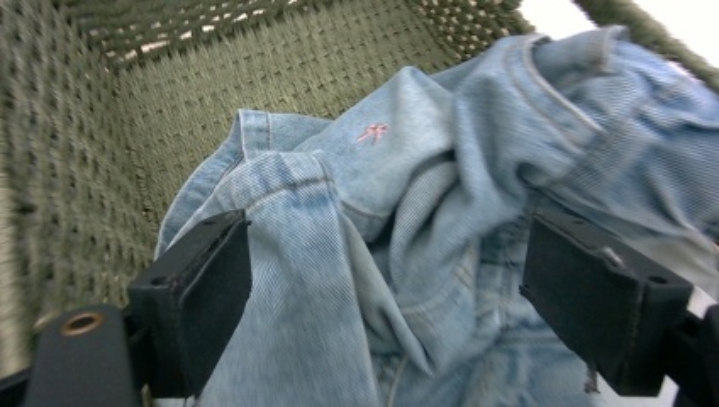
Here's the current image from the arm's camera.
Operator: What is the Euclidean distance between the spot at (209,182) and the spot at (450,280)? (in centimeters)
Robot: 16.5 cm
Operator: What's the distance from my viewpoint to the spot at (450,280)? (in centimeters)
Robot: 17.9 cm
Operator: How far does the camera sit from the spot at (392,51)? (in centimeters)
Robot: 30.9 cm
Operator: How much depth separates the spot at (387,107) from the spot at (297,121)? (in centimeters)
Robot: 3.6 cm
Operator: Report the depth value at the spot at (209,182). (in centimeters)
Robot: 24.3 cm
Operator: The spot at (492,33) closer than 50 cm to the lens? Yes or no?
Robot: yes
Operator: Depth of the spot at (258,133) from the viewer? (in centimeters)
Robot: 24.8 cm
